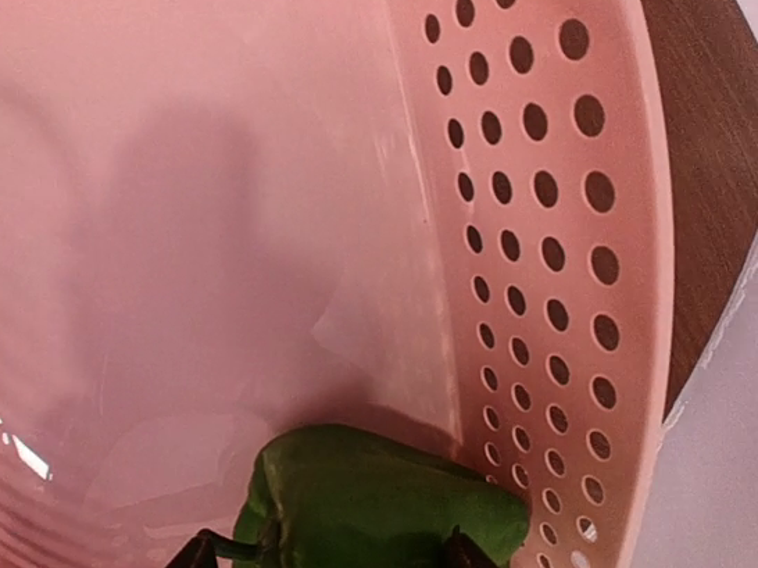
[request] How much more forward travel do the fingers need to be level with the green vegetable, in cm?
[reply] approx. 1.5 cm
[request] how much left or right till im lined up with the green vegetable
Give it in cm.
[reply] 0.5 cm right
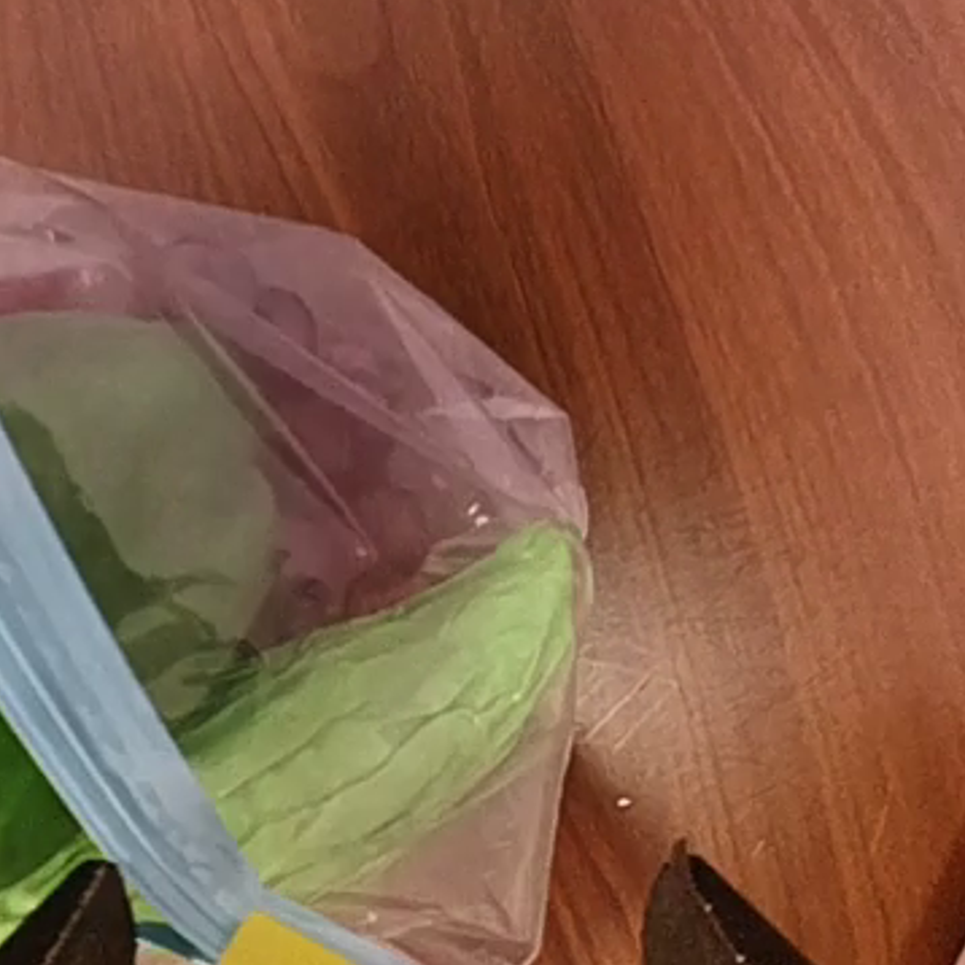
[request] How much more forward travel do the fingers need to be level with the bag seen at <287, 446>, in cm?
[reply] approx. 13.3 cm
[request] how much left or right till im lined up with the bag seen at <287, 446>
Give it in cm.
[reply] 2.4 cm left
